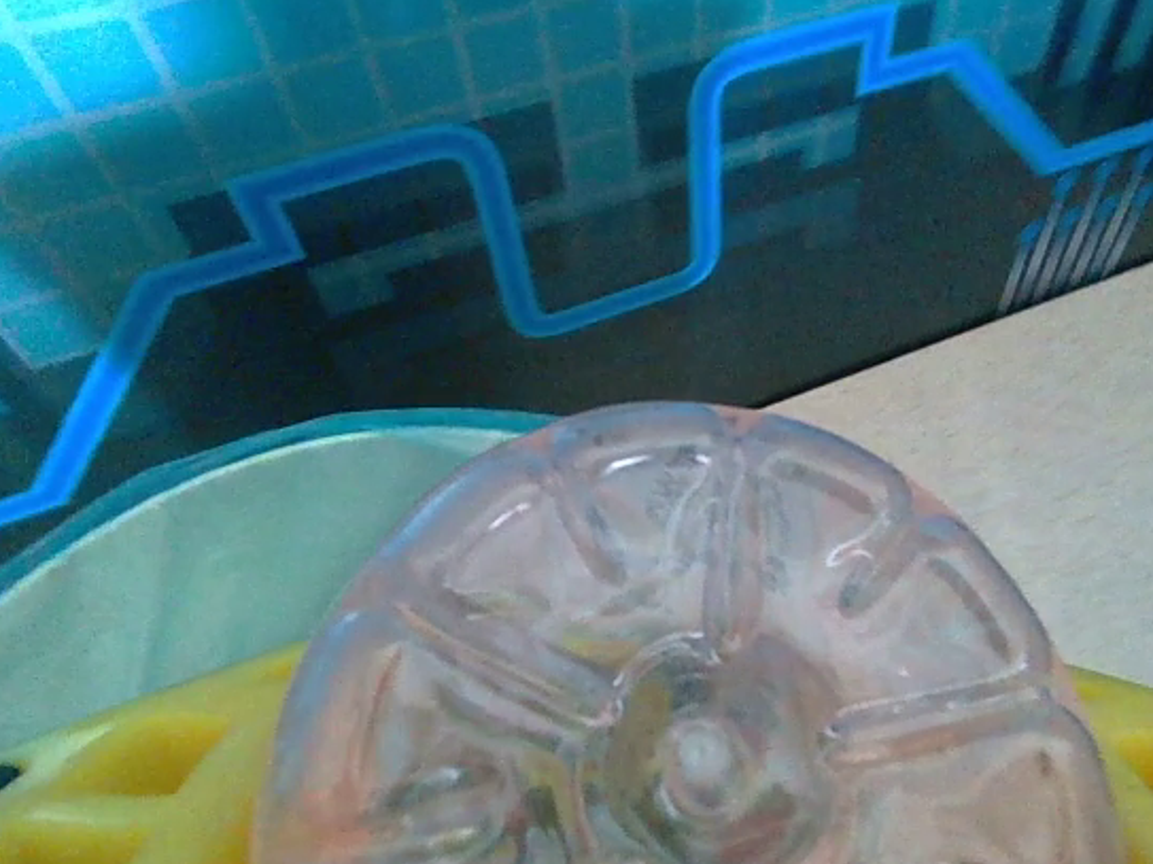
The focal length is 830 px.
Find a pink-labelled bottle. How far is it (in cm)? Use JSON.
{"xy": [676, 650], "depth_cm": 6.9}
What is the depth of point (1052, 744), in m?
0.07
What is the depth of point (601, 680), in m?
0.07
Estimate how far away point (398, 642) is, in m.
0.07
